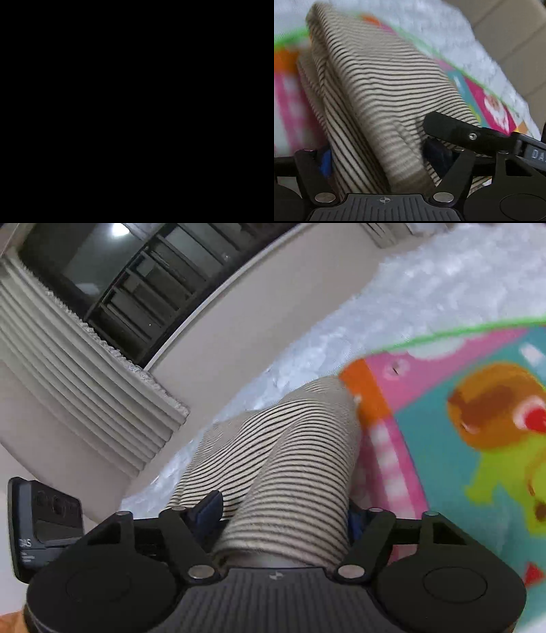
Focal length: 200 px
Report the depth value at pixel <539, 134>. 75.7 cm
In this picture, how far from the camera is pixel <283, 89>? 16.3 cm
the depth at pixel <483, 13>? 72.0 cm
